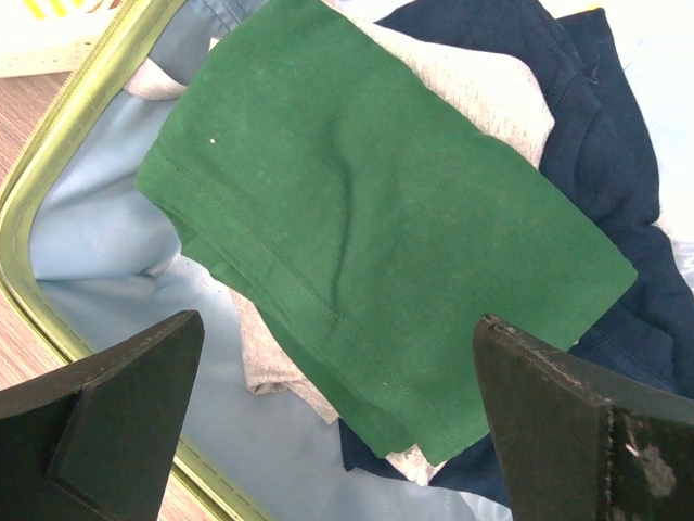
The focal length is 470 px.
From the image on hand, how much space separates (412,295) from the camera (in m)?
0.248

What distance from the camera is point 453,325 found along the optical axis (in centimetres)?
24.2

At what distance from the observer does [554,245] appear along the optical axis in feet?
0.783

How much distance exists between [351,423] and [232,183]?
157 millimetres

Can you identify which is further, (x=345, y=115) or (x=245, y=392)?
(x=245, y=392)

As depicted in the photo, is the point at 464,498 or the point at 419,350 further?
the point at 464,498

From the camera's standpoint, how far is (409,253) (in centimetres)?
25.0

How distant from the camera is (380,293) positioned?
25.1cm

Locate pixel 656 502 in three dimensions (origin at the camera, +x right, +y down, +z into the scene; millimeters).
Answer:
(42, 33, 63)

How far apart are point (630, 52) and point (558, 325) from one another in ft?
0.677

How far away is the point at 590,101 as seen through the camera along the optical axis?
10.64 inches

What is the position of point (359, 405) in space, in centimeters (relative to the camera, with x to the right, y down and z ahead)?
(0.7, 8.4, 27.2)

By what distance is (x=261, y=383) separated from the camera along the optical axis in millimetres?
301

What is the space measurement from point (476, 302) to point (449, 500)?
0.447ft

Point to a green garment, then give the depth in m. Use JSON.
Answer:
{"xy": [377, 228], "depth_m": 0.254}

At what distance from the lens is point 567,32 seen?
0.283 meters

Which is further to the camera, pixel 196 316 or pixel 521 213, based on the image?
pixel 521 213

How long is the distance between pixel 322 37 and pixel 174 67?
91mm
